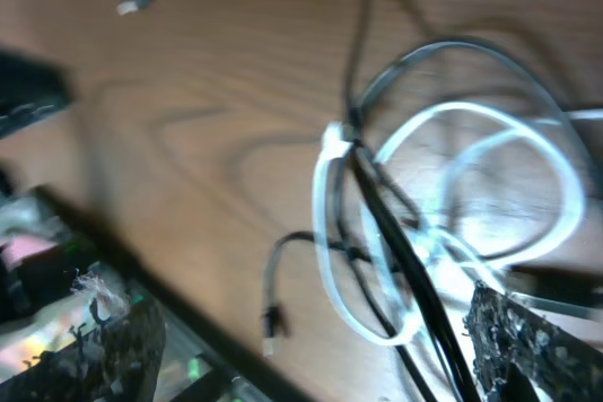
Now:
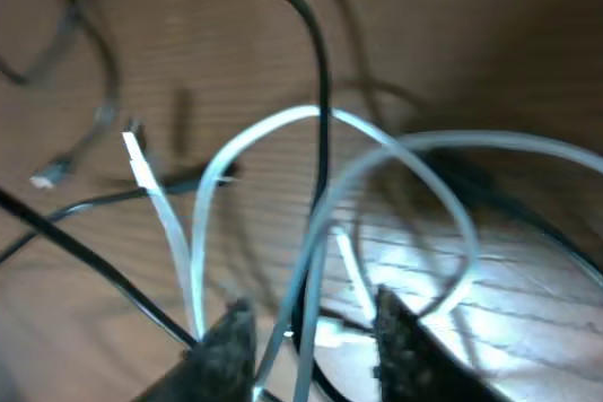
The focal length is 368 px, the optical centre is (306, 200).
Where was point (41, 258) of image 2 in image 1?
[128, 76]
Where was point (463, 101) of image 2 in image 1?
out of view
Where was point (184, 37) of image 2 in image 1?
out of view
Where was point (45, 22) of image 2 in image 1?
out of view
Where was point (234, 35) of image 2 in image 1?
out of view
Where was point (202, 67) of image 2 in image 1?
out of view
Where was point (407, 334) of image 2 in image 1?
on the gripper
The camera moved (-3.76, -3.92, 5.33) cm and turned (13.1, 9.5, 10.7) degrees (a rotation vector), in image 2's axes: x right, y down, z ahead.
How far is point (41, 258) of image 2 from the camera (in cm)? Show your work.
In image 1: (128, 76)
Lens distortion: small
Corrected for the turn = (128, 76) rotated by (-13.1, -9.5, -10.7) degrees = (41, 199)
Shift in y = 199 − 258 = -59 px
Pixels from centre = 199 − 200 = -1 px
Depth = (focal length × move down − pixels from centre × move ahead) ÷ shift = (368 × (-3.92) − (-1) × 5.33) ÷ (-59) = (-1442.56 − (-5.33)) ÷ (-59) = -1437.23 ÷ (-59) = 24.4 cm
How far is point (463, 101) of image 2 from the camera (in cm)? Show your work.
In image 1: out of view, so can't triangulate
Estimated depth ≈ 10.7 cm
